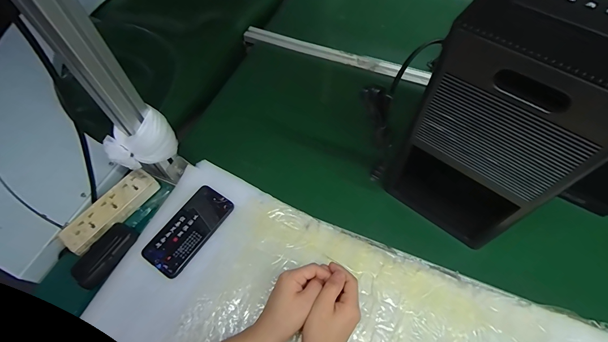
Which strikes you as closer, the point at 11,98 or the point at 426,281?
the point at 426,281

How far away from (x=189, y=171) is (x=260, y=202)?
0.151 metres

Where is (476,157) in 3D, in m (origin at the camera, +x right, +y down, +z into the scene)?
(0.224, -0.018, 0.412)

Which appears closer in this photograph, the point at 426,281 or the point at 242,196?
the point at 426,281

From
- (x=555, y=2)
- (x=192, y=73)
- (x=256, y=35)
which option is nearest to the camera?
(x=555, y=2)

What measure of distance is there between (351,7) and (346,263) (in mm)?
906

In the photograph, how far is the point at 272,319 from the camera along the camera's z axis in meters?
0.415

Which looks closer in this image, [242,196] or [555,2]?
[555,2]

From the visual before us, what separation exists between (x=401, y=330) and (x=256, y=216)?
0.957ft

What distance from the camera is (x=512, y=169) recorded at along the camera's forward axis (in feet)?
1.265

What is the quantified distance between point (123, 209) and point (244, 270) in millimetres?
243

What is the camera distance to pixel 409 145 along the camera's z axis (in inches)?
18.59

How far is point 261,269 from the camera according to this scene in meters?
0.521

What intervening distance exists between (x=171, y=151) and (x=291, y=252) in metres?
0.264

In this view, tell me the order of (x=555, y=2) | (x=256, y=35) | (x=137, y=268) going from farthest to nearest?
(x=256, y=35)
(x=137, y=268)
(x=555, y=2)

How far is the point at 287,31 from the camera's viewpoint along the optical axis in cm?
88.4

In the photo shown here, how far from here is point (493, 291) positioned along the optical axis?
0.502m

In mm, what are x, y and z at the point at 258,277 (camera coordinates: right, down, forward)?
(-73, 172, 515)

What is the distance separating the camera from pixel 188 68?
2.429 ft

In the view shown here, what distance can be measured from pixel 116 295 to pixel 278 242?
269 millimetres

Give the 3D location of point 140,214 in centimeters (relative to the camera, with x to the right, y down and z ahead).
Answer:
(-31.1, 8.2, 60.4)

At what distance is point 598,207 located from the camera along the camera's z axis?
558 millimetres

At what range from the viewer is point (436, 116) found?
41.2 centimetres
